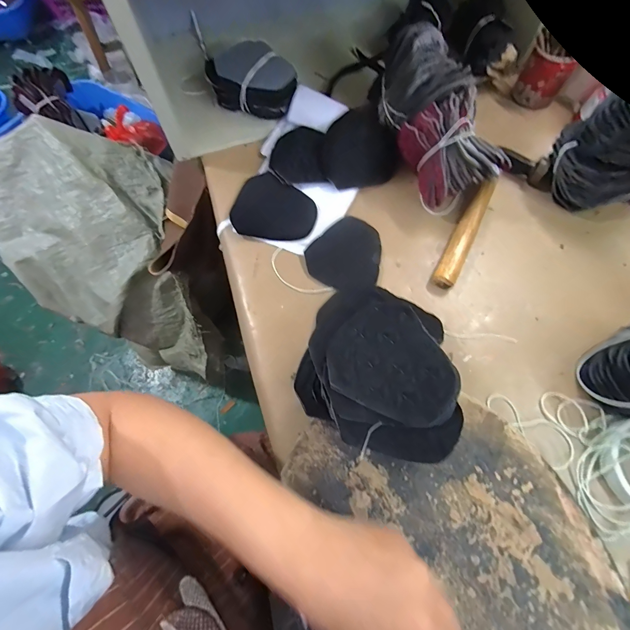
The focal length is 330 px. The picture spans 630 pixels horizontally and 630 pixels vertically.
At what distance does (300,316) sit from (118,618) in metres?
0.282

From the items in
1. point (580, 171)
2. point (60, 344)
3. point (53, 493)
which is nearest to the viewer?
point (53, 493)

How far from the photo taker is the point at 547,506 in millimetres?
300

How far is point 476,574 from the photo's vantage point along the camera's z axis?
28.2cm

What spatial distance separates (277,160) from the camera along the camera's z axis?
17.91 inches

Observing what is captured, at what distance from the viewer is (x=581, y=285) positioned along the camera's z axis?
0.390m

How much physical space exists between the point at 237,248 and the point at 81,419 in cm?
25.4

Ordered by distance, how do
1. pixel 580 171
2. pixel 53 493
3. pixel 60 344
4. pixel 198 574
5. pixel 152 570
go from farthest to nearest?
pixel 60 344 → pixel 580 171 → pixel 198 574 → pixel 152 570 → pixel 53 493

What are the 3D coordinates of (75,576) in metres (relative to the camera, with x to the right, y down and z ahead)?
(-0.136, 0.149, 0.185)

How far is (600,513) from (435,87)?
47.6cm

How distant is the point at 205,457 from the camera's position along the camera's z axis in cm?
25.8

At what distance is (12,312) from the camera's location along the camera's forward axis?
43.16 inches

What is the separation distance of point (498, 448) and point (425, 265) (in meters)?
0.217

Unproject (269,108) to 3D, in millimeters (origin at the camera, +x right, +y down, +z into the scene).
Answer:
(-65, -298, 470)

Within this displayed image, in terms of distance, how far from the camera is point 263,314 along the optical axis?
1.283 ft

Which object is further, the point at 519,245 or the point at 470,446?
the point at 519,245

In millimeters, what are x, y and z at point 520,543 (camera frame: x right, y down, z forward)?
(183, 204, 290)

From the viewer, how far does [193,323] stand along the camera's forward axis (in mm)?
738

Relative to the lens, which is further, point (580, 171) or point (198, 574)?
point (580, 171)

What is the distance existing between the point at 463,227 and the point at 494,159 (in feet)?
0.262

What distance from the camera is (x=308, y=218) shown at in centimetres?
43.0

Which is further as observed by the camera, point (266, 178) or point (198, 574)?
point (266, 178)

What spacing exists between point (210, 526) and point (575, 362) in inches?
15.47
